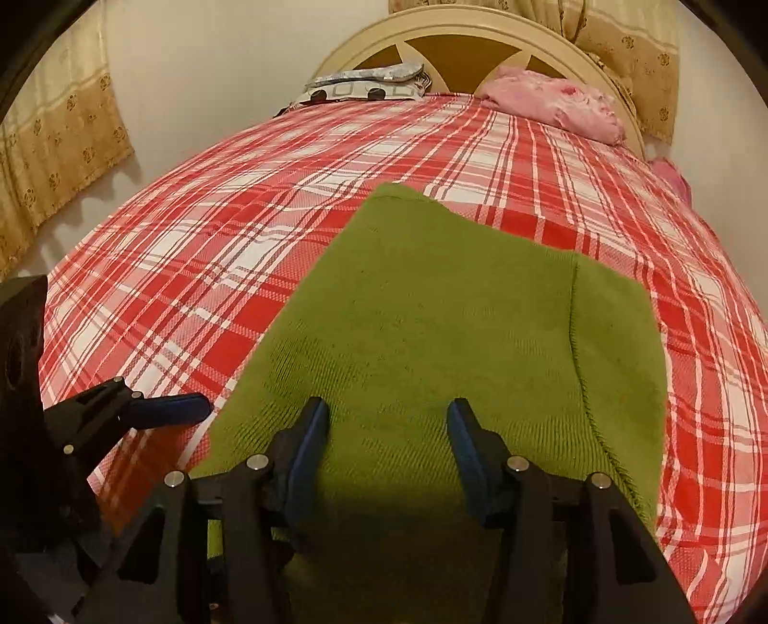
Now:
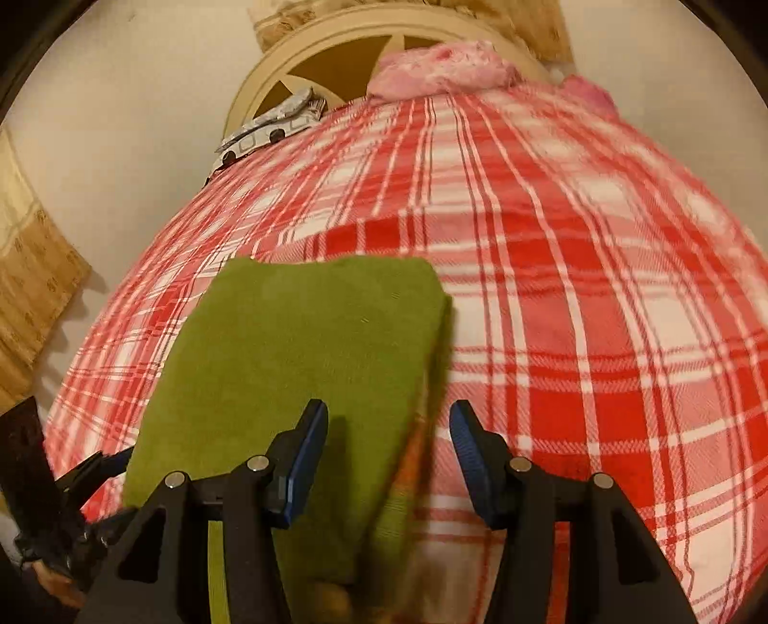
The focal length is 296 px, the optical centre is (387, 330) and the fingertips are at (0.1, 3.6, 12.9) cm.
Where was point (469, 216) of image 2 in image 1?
[632, 262]
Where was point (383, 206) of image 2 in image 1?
[543, 211]
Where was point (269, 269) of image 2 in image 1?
[456, 217]
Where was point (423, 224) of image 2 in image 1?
[596, 249]
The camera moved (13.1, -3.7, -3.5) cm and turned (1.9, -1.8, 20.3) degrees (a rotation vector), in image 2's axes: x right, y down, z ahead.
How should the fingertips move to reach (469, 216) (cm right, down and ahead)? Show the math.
In image 1: (632, 262)
Lens distortion: too large to triangulate
Estimated depth: about 24.0 cm
Right of the camera: about 7.3 cm
Down from the camera: about -10.1 cm
Offset = (right, down, depth) - fingertips = (7.3, -10.1, 24.0) - (0.1, 3.6, 12.9) = (7.2, -13.7, 11.1) cm
Between the fingers? no
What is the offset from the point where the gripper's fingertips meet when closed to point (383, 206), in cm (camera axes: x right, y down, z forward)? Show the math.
In image 1: (543, 211)
Lens distortion: too large to triangulate
Estimated depth: about 31.2 cm
Right of the camera: about -0.4 cm
Down from the camera: about -14.0 cm
Offset = (right, down, depth) - fingertips = (-0.4, -14.0, 31.2) - (0.1, 3.6, 12.9) = (-0.5, -17.6, 18.3) cm
Between the fingers? no
